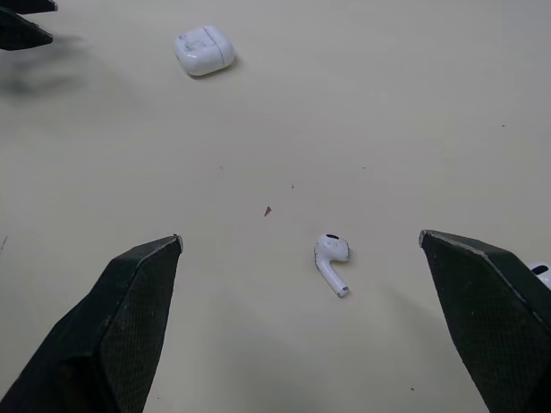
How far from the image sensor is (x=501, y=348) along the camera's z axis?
0.067 metres

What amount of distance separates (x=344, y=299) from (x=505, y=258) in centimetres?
9.0

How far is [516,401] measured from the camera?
6.3 cm

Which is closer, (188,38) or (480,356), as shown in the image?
(480,356)

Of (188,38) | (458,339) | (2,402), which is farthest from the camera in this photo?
(188,38)

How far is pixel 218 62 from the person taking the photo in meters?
0.272

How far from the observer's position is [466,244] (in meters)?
0.083

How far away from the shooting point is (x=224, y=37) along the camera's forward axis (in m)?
0.274

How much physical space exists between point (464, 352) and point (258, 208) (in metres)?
0.131

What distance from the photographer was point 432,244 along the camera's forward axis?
9.8 centimetres

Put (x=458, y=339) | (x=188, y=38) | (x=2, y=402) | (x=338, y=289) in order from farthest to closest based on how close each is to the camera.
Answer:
(x=188, y=38), (x=338, y=289), (x=458, y=339), (x=2, y=402)

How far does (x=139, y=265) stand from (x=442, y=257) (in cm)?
7.5

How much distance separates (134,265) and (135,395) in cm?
2.5

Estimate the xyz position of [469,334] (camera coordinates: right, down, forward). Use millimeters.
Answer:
(44, 29, 78)

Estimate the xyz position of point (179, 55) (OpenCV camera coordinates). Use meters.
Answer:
(-0.074, -0.116, 0.267)

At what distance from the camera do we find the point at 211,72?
0.934ft

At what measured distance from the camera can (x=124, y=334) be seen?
64 mm

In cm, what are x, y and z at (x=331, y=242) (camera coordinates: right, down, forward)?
(2.6, 1.7, 16.2)

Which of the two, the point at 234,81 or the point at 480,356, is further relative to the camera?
the point at 234,81

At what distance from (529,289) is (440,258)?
29 mm

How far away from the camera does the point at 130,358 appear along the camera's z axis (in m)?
0.065
